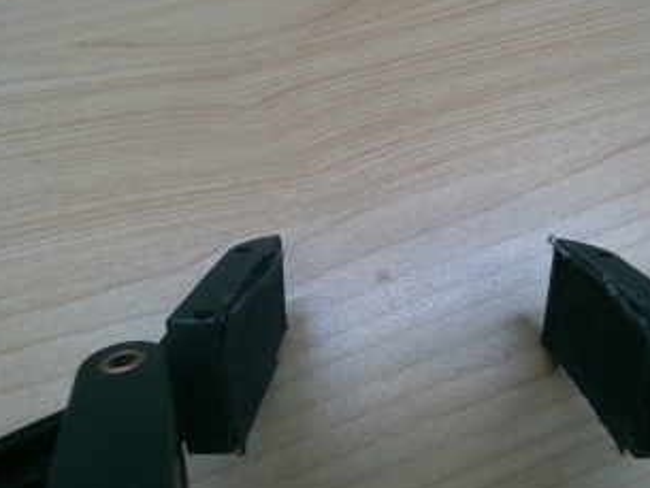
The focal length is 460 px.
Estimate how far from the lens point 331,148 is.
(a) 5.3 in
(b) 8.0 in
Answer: (a)
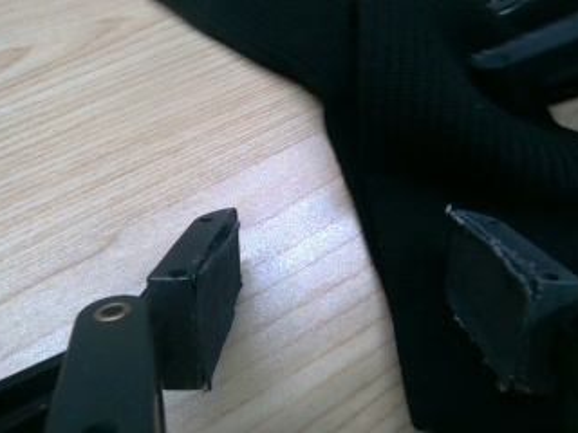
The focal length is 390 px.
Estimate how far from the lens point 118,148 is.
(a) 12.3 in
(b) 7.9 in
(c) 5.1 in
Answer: (c)
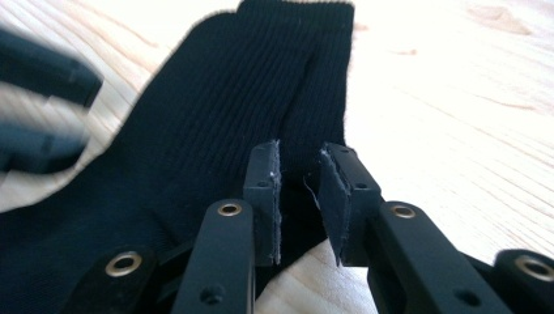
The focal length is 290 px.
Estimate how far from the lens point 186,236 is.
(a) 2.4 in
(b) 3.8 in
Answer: (b)
